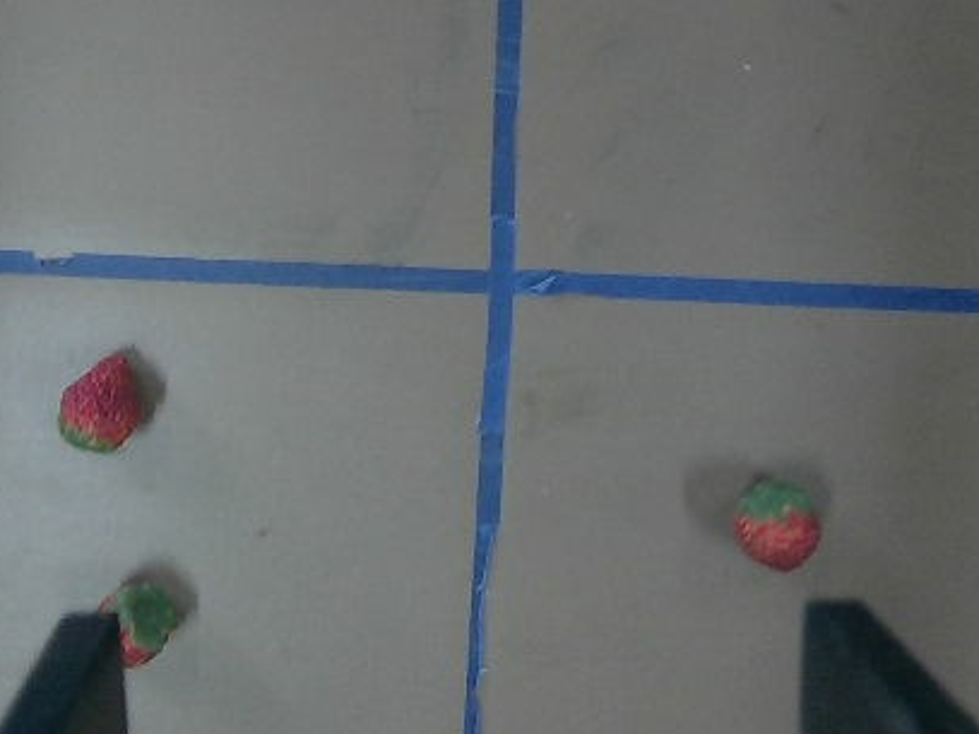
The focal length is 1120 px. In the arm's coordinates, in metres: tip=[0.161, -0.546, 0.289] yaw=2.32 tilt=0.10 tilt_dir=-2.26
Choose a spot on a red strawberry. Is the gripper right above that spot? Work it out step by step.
Red strawberry: at (97, 410)
Spot straight below the gripper: (419, 368)
Gap right in the picture: about -0.126 m
Gap up in the picture: about -0.011 m
Picture right, in the arm's axes = (cos(yaw), sin(yaw)) = (cos(2.32), sin(2.32)) = (-0.681, 0.732)
Picture up, in the arm's axes = (-sin(yaw), cos(yaw)) = (-0.732, -0.681)
Move = gap right * picture right + gap up * picture up = -0.126 * (-0.681, 0.732) + (-0.011) * (-0.732, -0.681) = (0.094, -0.085) m
New position = tip + move = (0.161, -0.546) + (0.094, -0.085) = (0.255, -0.631) m
Distance to move = sqrt(0.094^2 + (-0.085)^2) = 0.127 m
Lined up (within 0.02 m)? 0.127 >= 0.02, so no
